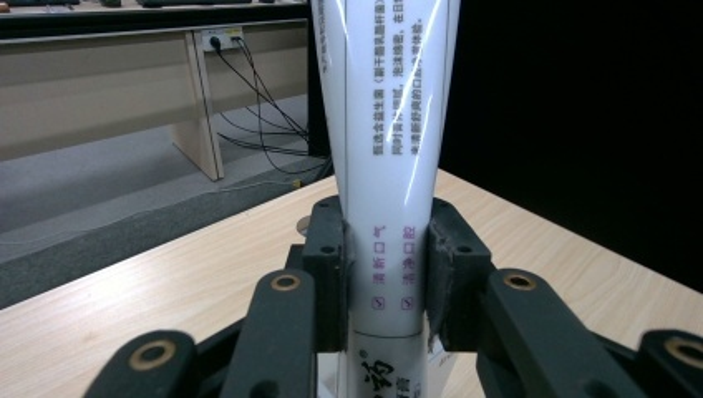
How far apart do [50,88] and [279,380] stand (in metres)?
1.492

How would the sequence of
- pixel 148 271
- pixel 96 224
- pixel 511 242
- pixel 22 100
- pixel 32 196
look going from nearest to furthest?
pixel 148 271 < pixel 511 242 < pixel 22 100 < pixel 96 224 < pixel 32 196

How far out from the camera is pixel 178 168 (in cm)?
173.7

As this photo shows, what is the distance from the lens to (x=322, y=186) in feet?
1.770

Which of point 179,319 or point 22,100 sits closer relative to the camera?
point 179,319

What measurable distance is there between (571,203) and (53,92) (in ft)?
5.074

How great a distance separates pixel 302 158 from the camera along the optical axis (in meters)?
1.884

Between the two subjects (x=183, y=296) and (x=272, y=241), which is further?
(x=272, y=241)

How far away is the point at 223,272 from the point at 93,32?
882mm

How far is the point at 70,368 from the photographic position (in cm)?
28.9

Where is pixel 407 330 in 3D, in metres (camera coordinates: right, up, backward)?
(0.014, -0.033, -0.090)

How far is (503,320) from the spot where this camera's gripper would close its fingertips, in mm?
56

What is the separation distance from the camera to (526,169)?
0.905m

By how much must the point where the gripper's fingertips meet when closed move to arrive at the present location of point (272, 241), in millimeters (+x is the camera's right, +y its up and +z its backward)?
(-104, -43, -317)

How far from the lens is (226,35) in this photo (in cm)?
141.5

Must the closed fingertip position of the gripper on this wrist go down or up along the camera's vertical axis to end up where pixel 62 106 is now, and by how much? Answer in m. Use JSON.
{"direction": "up", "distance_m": 0.311}

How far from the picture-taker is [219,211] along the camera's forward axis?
4.924 feet

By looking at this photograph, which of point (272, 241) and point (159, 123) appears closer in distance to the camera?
point (272, 241)

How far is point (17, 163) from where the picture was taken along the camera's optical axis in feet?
5.522

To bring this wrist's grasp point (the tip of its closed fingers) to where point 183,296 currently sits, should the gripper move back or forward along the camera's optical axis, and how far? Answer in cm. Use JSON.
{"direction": "forward", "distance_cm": 24.2}

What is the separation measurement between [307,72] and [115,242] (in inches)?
43.21

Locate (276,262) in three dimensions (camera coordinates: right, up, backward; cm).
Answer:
(-8.4, -7.1, -40.1)

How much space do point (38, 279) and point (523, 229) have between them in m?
1.414

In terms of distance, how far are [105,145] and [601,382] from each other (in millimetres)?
2301

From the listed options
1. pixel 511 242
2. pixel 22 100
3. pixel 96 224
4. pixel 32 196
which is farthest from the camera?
pixel 32 196

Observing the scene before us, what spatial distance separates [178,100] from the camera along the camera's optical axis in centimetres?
140.4

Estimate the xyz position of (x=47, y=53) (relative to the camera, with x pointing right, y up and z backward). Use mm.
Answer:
(-937, 448, -1099)
